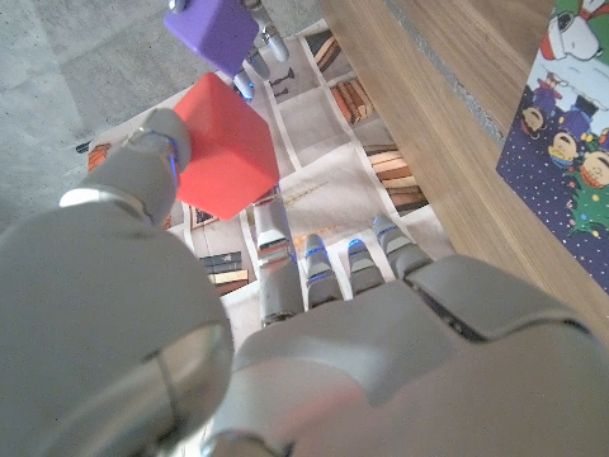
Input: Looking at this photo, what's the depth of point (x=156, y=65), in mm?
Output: About 848 mm.
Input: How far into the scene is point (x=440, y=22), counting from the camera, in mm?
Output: About 335 mm.
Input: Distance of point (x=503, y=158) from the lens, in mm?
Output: About 235 mm.
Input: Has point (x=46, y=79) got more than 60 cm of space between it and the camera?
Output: Yep.
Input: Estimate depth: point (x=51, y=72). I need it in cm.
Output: About 79.5 cm.
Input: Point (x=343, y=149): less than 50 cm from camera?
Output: Nope.
